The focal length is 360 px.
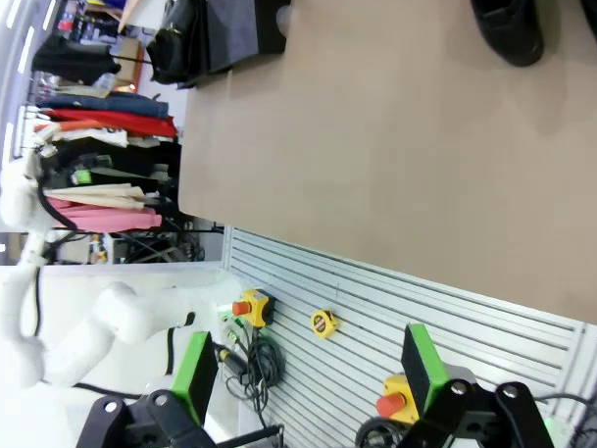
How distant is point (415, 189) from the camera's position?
44.9 centimetres

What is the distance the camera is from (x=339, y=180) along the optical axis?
21.94 inches

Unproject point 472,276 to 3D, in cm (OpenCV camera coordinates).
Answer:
(20.5, 6.2, 38.5)

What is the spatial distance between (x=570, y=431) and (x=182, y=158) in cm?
116.6

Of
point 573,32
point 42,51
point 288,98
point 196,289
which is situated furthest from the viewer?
point 42,51

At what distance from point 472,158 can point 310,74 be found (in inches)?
13.78

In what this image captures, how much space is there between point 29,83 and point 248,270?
4734mm

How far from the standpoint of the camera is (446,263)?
0.41 metres

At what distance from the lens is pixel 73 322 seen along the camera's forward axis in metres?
1.63

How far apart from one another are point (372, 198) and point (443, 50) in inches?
9.20

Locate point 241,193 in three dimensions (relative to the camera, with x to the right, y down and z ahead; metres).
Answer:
(-0.126, -0.068, 0.787)

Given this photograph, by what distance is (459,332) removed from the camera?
523mm

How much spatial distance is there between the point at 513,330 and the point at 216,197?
0.72m

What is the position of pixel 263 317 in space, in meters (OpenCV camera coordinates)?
(-0.092, 0.240, 0.900)

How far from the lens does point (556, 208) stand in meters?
0.31

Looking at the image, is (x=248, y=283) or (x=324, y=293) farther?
(x=248, y=283)

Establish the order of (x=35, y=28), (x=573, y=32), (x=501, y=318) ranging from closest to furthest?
(x=573, y=32) < (x=501, y=318) < (x=35, y=28)

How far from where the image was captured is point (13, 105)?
3414 mm

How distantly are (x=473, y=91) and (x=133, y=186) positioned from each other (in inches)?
70.74

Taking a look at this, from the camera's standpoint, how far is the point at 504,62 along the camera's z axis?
342mm

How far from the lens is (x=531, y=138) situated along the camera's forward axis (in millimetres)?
325

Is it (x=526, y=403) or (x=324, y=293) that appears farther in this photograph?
(x=324, y=293)

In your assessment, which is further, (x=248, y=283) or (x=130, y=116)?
(x=130, y=116)
